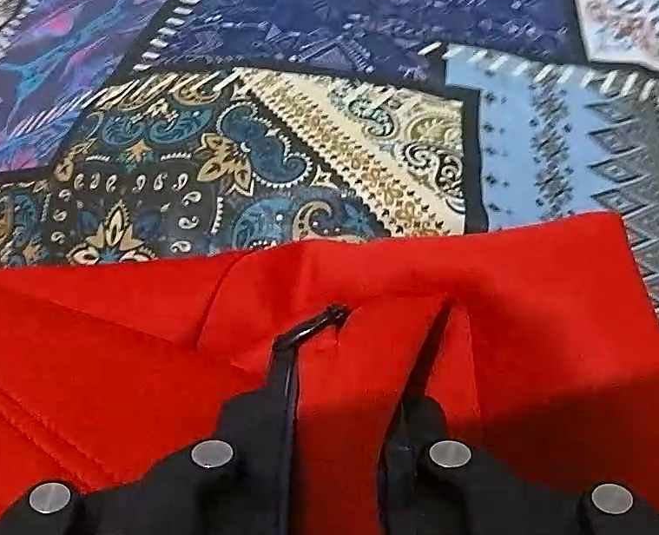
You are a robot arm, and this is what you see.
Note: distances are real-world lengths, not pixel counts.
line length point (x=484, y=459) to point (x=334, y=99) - 0.150 m.
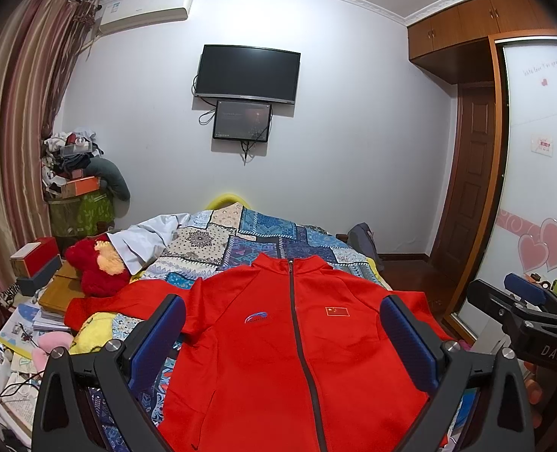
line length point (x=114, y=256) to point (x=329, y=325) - 0.683 m.
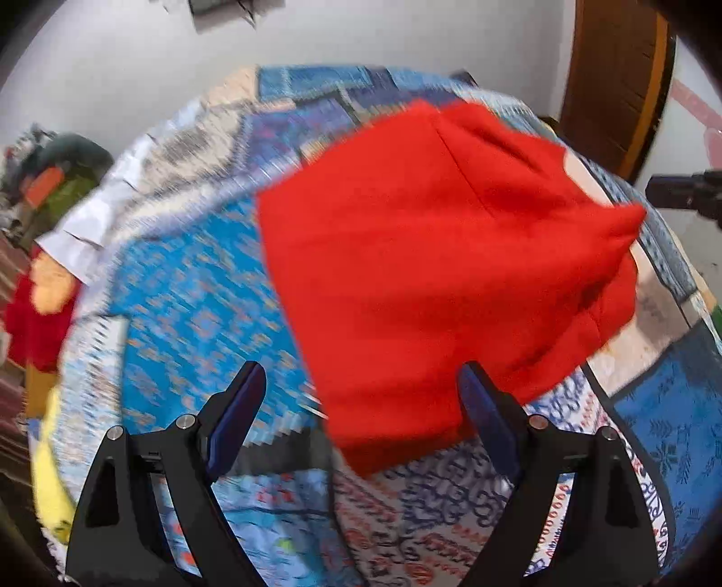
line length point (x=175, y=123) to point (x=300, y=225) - 0.566 m.
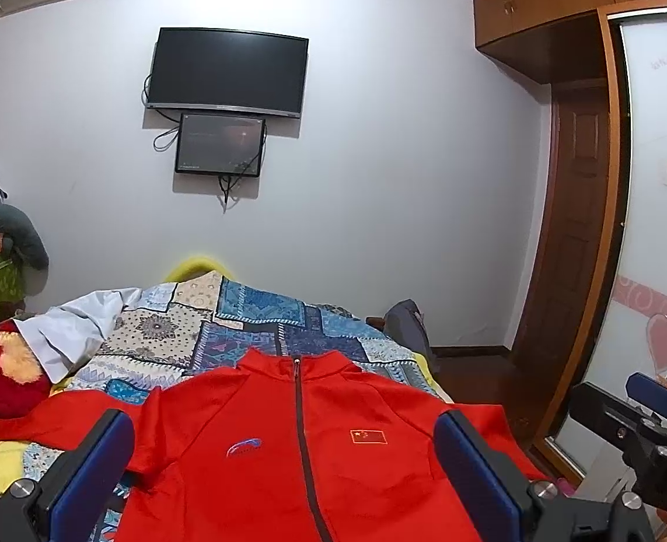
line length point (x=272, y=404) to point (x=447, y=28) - 2.320 m.
